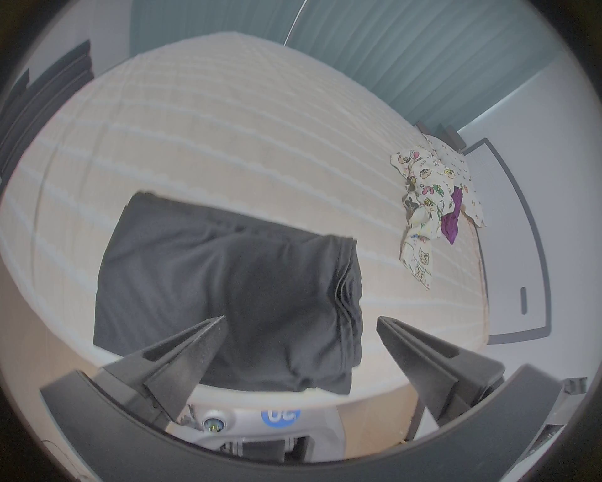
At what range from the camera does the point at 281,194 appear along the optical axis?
0.233 m

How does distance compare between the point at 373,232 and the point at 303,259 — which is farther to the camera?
the point at 373,232

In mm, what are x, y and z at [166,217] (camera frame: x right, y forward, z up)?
(-146, 146, 26)

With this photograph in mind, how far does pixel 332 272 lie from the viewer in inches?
8.35

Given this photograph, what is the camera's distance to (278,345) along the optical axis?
5.93 inches

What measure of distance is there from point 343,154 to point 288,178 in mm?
173

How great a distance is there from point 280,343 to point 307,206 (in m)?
0.188

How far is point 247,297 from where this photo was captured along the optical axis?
6.01 inches

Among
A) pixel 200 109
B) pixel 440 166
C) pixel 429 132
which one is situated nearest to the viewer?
pixel 200 109

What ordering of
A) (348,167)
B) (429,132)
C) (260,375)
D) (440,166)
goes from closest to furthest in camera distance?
(260,375) → (348,167) → (440,166) → (429,132)

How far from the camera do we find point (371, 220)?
0.302m

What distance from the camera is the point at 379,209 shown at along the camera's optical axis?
32.6 cm

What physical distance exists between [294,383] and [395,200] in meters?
0.422

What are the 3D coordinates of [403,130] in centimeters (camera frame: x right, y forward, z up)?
(56.8, 68.8, 60.3)

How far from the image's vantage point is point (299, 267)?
193 millimetres

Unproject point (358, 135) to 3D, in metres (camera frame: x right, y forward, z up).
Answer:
(0.170, 0.407, 0.307)

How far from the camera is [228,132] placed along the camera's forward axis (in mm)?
229

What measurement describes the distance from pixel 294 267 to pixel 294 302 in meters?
0.041

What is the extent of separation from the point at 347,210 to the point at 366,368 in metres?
0.266

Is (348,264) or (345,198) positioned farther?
(345,198)

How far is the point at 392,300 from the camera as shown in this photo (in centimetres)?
26.4

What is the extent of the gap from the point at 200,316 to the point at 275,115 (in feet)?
1.221

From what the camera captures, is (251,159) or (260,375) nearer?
(260,375)
